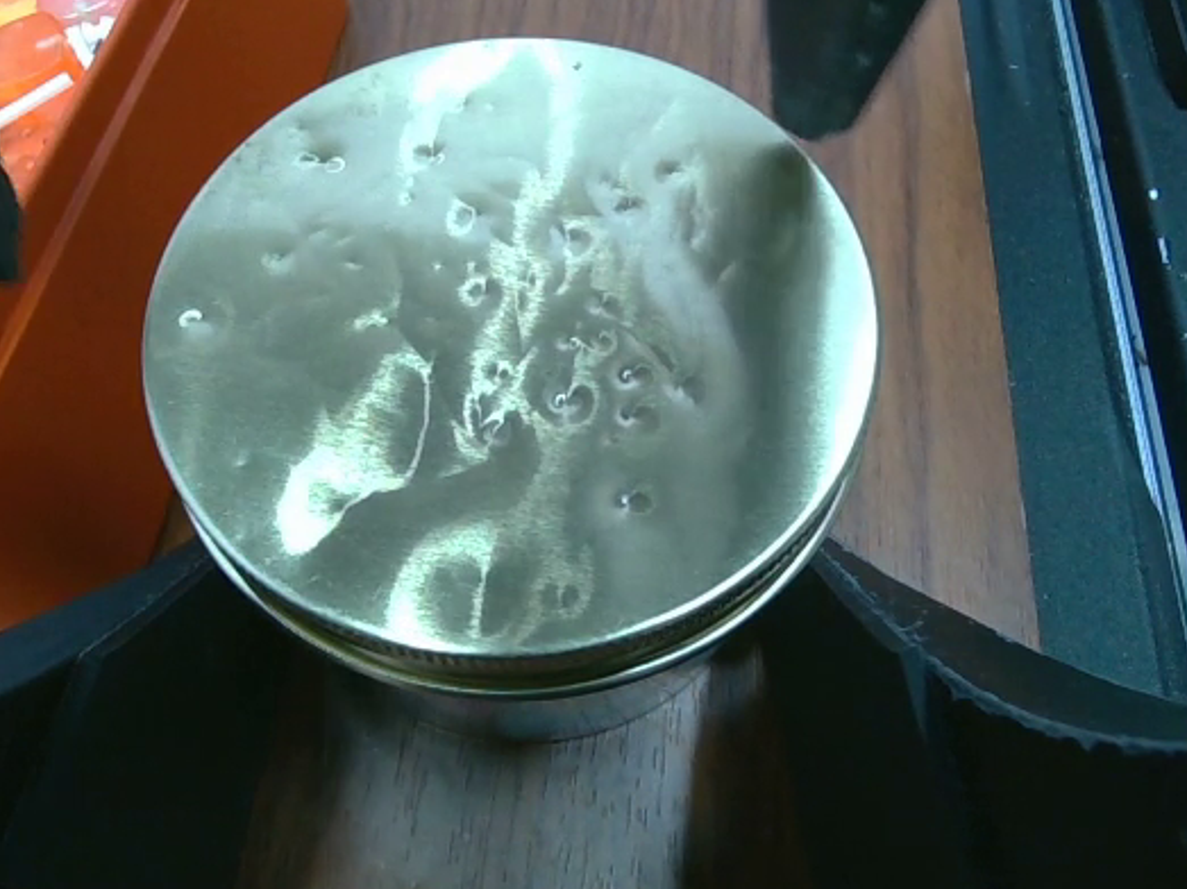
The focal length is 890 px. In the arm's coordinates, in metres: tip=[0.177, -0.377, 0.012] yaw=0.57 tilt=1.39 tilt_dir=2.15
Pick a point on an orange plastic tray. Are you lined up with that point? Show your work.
Orange plastic tray: pixel (5, 488)
Going straight down, the gripper lands at: (528, 527)
Error right in the image ≈ -0.064 m
Error up in the image ≈ -0.009 m, ignoring height (the point only appears above the landing spot because of the viewpoint)
Image right, in the arm's axes = (cos(yaw), sin(yaw)) = (cos(0.57), sin(0.57)) = (0.842, 0.540)
Image up, in the arm's axes = (-sin(yaw), cos(yaw)) = (-0.540, 0.842)
Move = error right × image right + error up × image up = -0.064 × (0.842, 0.540) + (-0.009) × (-0.540, 0.842) = (-0.049, -0.042) m
New position = tip + move = (0.177, -0.377) + (-0.049, -0.042) = (0.128, -0.419) m
Length of the move = √((-0.049)² + (-0.042)²) = 0.065 m
Lined up (within 0.02 m)? 0.065 ≥ 0.02, so no
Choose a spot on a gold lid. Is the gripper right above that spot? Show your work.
Gold lid: pixel (509, 334)
Going straight down, the gripper lands at: (528, 527)
Error right in the image ≈ 0.003 m
Error up in the image ≈ -0.002 m
Image right, in the arm's axes = (cos(yaw), sin(yaw)) = (cos(0.57), sin(0.57)) = (0.842, 0.540)
Image up, in the arm's axes = (-sin(yaw), cos(yaw)) = (-0.540, 0.842)
Move = error right × image right + error up × image up = 0.003 × (0.842, 0.540) + (-0.002) × (-0.540, 0.842) = (0.004, 0.000) m
New position = tip + move = (0.177, -0.377) + (0.004, 0.000) = (0.181, -0.377) m
Length of the move = √(0.004² + 0.000²) = 0.004 m
Lined up (within 0.02 m)? 0.004 < 0.02, so yes
